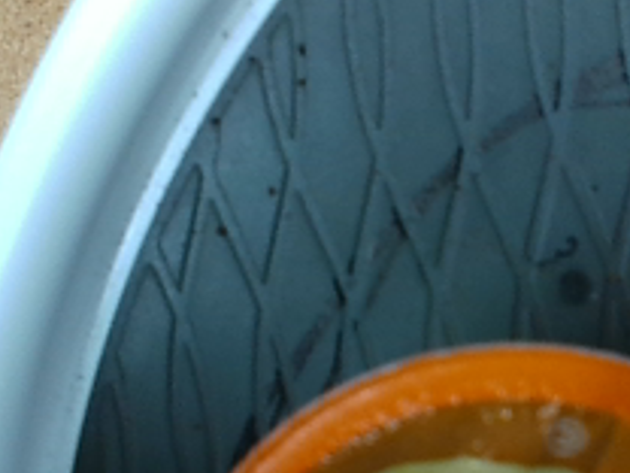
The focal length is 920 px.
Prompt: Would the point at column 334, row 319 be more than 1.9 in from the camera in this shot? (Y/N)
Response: Y

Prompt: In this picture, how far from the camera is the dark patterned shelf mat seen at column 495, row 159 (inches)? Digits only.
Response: 4.1

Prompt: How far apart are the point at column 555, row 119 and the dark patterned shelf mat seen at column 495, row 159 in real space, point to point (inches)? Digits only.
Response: 0.3

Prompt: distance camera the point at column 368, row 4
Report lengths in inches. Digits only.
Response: 4.1

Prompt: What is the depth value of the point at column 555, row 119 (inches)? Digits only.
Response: 4.0

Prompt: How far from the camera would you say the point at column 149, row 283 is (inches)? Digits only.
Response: 4.3

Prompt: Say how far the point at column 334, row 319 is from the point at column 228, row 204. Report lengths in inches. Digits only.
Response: 0.7

